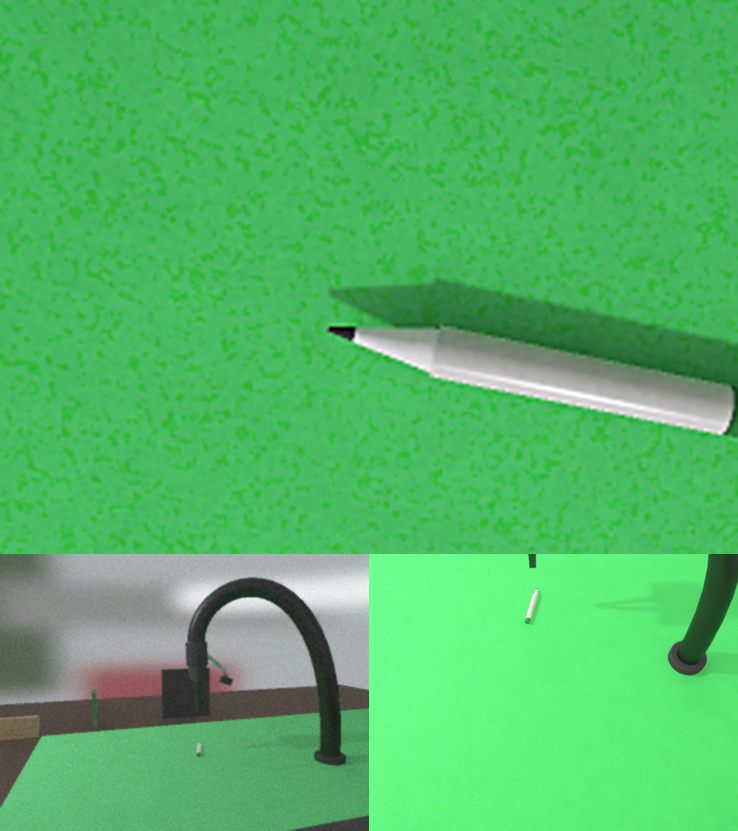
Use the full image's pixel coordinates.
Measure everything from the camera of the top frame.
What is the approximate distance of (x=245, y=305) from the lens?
0.240m

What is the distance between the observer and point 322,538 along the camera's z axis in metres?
0.257

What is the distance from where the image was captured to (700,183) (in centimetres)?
21.4

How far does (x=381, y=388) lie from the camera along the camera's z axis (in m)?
0.242

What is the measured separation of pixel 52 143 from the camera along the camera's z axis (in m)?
0.235
